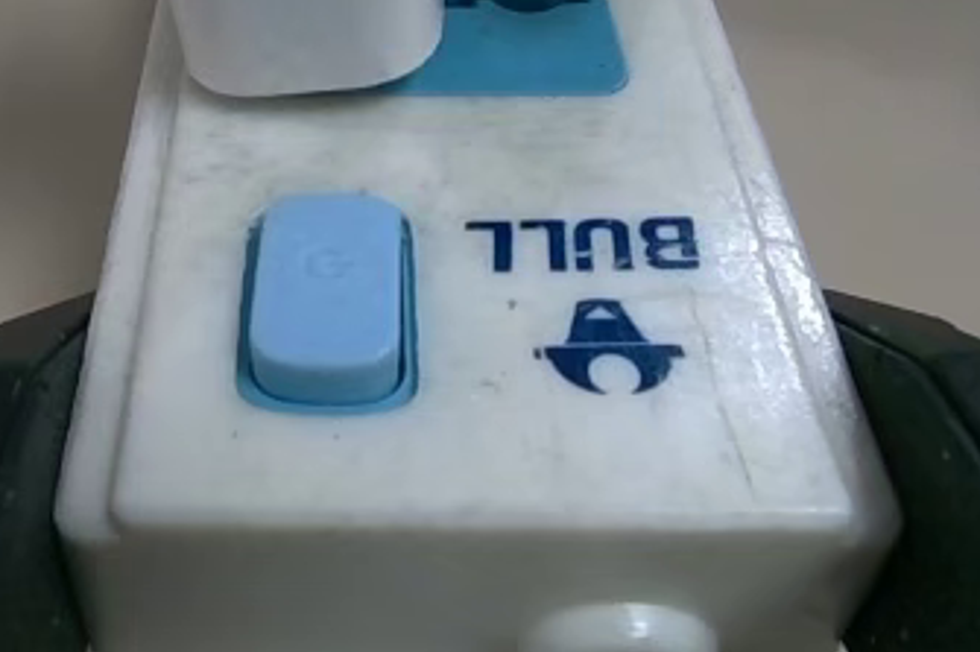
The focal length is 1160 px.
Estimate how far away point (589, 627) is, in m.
0.081
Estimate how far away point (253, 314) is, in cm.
8.4
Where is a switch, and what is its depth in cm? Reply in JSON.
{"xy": [326, 296], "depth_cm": 8.5}
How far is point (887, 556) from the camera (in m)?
0.077
